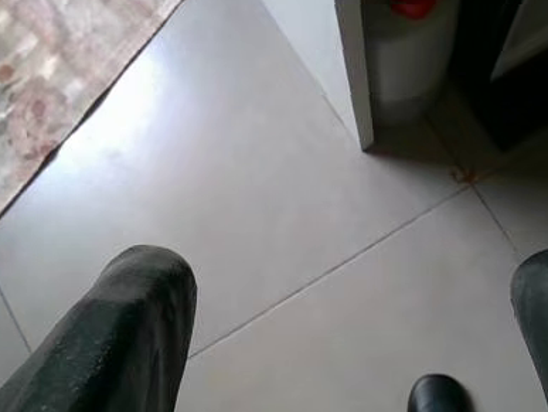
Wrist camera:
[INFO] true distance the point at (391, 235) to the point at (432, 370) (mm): 162
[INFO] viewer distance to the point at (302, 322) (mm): 678
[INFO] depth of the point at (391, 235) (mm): 671
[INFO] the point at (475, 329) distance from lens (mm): 631
